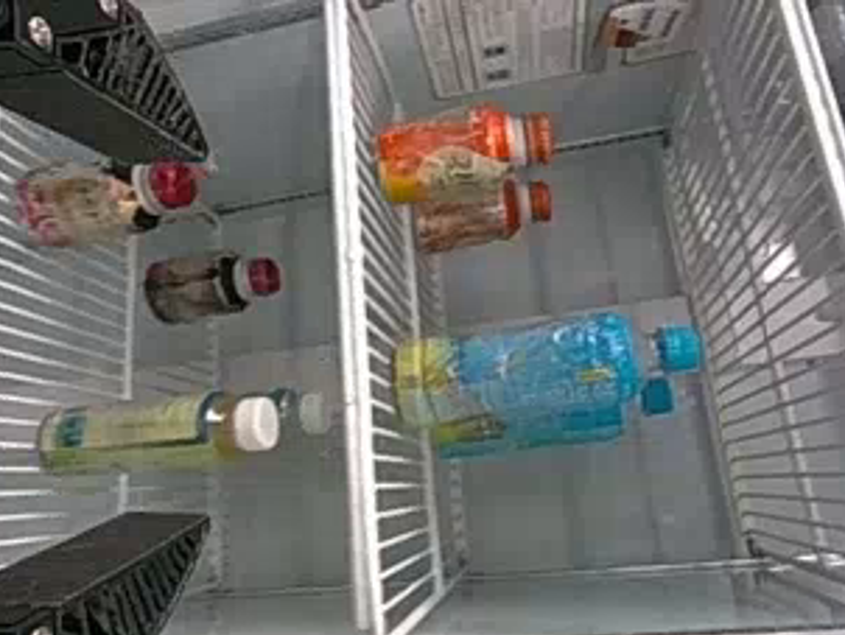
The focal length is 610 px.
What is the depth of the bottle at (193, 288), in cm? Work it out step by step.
Actual size ≈ 13.3 cm
Edge pixels: (146, 295), (279, 276)
Size in pixels = √((279 - 146)² + (295 - 276)²) = 134 px
Depth = focal length × actual size / size in pixels = 610 × 13.3 / 134 = 60.5 cm
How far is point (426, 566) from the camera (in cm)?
50.5
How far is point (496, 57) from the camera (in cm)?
55.0
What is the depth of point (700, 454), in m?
0.63
